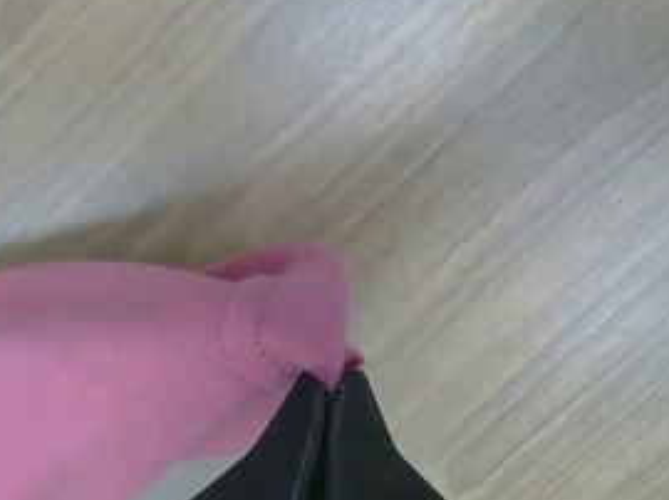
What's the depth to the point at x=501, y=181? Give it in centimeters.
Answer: About 31.5 cm.
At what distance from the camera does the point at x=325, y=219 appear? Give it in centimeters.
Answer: About 31.9 cm.
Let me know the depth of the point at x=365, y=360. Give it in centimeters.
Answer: About 32.5 cm.
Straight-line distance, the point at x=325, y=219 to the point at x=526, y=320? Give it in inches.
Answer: About 2.9 in.
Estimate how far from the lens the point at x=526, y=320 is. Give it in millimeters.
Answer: About 321 mm.
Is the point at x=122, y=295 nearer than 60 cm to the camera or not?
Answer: Yep.
